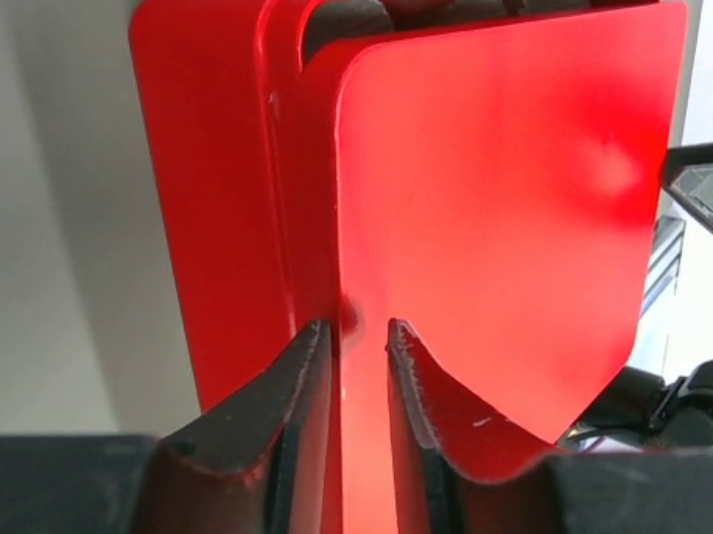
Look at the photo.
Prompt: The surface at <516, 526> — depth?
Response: That's 3.7 cm.

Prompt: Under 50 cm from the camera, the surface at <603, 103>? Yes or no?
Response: yes

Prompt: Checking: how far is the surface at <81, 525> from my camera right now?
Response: Maybe 3.2 cm.

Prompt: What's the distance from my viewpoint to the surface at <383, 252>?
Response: 15.0 cm.

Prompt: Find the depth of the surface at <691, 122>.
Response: Its depth is about 66.0 cm.

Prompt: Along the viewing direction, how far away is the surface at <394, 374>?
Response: It's about 11.3 cm away.

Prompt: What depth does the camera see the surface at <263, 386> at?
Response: Maybe 10.0 cm.

